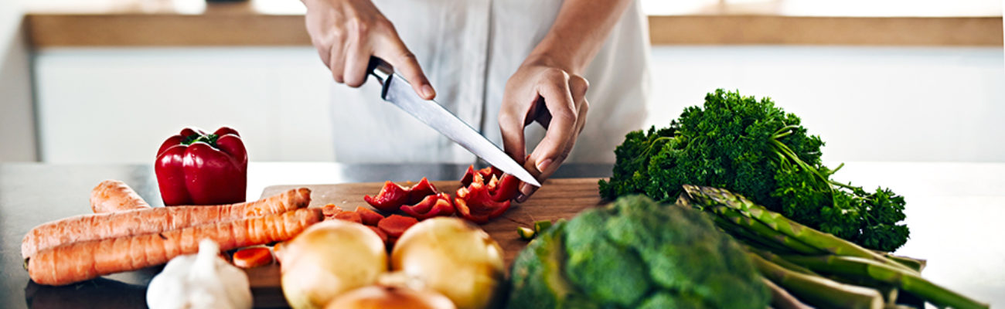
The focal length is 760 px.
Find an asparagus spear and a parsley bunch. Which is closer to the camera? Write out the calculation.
Asparagus spear: at (784, 225), depth ≈ 55.0 cm
Parsley bunch: at (754, 168), depth ≈ 61.4 cm
Comparison: 55.0 < 61.4
Closer to the camera: asparagus spear
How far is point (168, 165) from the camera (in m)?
0.666
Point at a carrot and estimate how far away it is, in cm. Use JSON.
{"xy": [161, 247], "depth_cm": 54.1}
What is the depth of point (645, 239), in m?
0.394
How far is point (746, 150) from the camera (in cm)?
62.0
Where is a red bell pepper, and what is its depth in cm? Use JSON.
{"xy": [202, 168], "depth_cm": 66.4}
